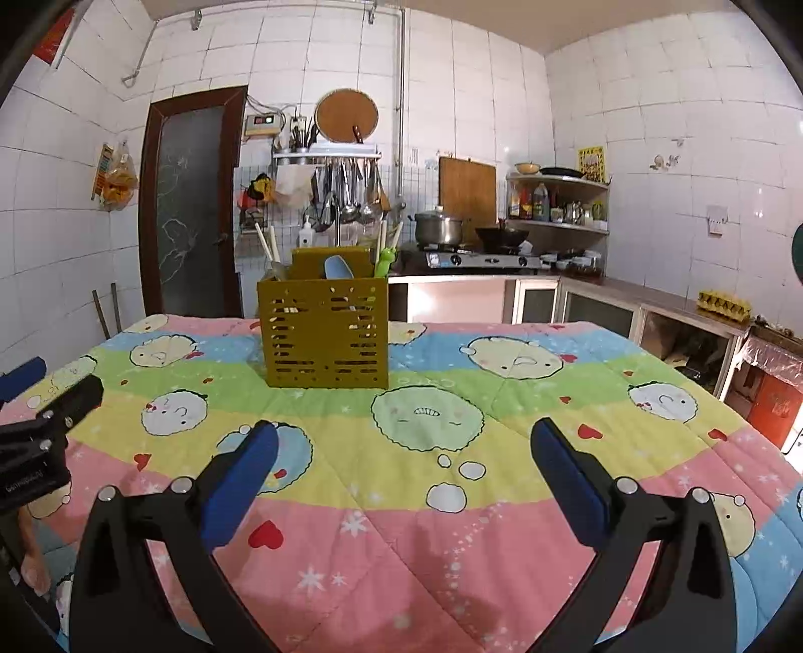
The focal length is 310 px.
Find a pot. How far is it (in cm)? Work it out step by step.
Position in the image: (436, 227)
Edge pixels: (415, 226), (461, 226)
Apparent span = 461 − 415 = 46 px
Real span ≈ 23.1 cm
Distance = focal length × real span / apparent span = 310 × 23.1 / 46 = 155.7 cm
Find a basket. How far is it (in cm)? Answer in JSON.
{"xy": [324, 329], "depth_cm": 34.2}
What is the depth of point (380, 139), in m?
1.566
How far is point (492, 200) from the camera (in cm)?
190.7
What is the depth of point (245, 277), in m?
1.551
